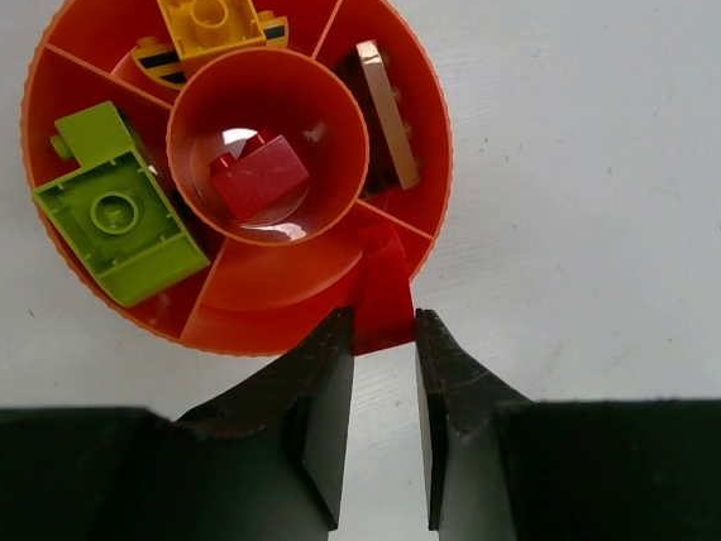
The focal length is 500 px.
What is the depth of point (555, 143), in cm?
33.2
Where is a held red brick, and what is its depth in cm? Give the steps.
Position in the image: (383, 286)
Opposite edges: (377, 225), (384, 348)
Span in pixels = √((384 - 377)² + (348 - 225)²) = 123 px
True span ≈ 3.5 cm
Distance from the camera = focal length × true span / span in pixels = 500 × 3.5 / 123 = 14.2 cm
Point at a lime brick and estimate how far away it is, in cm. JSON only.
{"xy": [118, 219], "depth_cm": 15.7}
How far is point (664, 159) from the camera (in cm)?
36.7
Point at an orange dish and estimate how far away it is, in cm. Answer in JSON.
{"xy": [266, 288], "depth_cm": 25.1}
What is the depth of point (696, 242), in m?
0.39
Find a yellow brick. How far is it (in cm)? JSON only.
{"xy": [210, 8], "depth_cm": 18.0}
